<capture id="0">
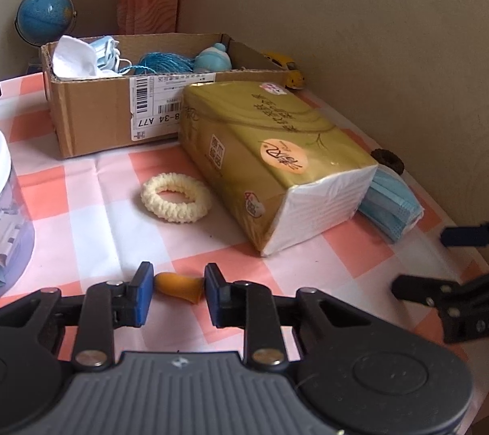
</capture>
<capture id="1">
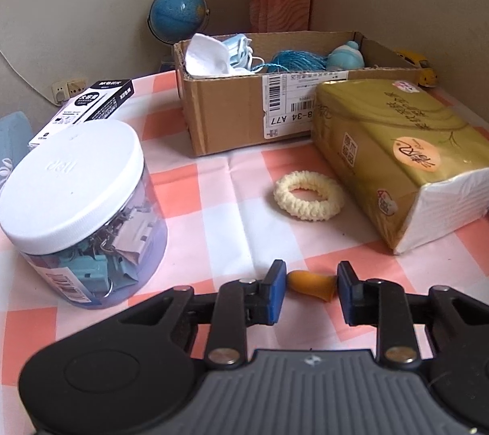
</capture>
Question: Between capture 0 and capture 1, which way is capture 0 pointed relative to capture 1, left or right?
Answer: Right.

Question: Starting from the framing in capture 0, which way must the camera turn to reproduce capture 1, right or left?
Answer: Left.

